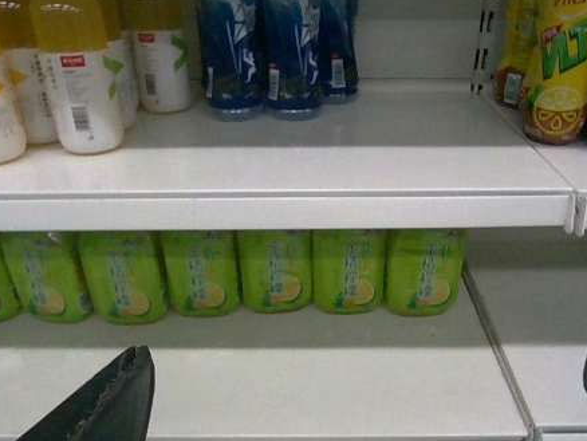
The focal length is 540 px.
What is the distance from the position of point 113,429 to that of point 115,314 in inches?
26.03

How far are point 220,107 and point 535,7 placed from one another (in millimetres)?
381

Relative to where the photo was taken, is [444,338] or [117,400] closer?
[117,400]

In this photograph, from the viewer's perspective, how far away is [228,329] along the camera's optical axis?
709 millimetres

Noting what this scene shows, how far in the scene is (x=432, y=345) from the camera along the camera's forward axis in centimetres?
67.7

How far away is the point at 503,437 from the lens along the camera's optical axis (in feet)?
1.84

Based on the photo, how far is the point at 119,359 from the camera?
0.09 metres

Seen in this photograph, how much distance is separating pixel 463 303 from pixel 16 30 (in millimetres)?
624

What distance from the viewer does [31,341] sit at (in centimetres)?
70.0

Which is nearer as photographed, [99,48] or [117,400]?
[117,400]

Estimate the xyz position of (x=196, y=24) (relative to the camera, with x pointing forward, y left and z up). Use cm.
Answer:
(68.7, 12.1, 24.6)

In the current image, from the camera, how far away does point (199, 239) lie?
66.5 centimetres

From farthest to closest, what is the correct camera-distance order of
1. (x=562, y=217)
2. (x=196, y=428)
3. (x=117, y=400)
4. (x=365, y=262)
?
(x=365, y=262)
(x=196, y=428)
(x=562, y=217)
(x=117, y=400)

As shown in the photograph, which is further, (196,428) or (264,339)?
(264,339)

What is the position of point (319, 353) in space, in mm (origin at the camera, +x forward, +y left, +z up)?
(669, -33, -167)

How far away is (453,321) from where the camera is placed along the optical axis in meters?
0.71

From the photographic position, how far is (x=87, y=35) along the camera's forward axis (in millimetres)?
515

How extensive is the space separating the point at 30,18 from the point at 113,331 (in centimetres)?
38.5

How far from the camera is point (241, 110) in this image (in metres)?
0.65

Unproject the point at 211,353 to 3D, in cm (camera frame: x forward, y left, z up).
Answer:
(67.2, 10.3, -16.7)

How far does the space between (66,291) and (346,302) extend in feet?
1.19

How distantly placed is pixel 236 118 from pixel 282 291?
230 mm

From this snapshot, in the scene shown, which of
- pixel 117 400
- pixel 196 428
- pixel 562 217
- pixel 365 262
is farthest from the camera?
pixel 365 262
